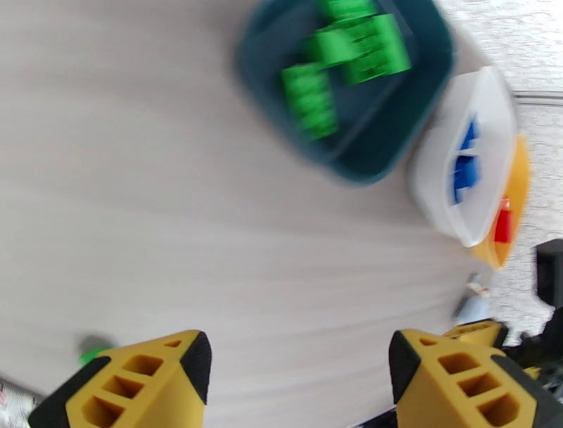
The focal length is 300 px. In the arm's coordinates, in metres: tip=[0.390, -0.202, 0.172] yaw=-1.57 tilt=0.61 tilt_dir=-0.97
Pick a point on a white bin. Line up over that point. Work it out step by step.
White bin: pixel (433, 170)
Spot straight below the gripper: (190, 242)
Offset right in the image ≈ 0.246 m
Offset up in the image ≈ 0.061 m
Image right, in the arm's axes = (cos(yaw), sin(yaw)) = (cos(-1.57), sin(-1.57)) = (0.001, -1.000)
Image up, in the arm's axes = (-sin(yaw), cos(yaw)) = (1.000, 0.001)
Move = offset right × image right + offset up × image up = 0.246 × (0.001, -1.000) + 0.061 × (1.000, 0.001) = (0.061, -0.246) m
Goal = tip + move = (0.390, -0.202) + (0.061, -0.246) = (0.451, -0.448) m
Length of the move = √(0.061² + (-0.246)²) = 0.253 m
Already lined up (within 0.02 m)? 0.253 ≥ 0.02, so no
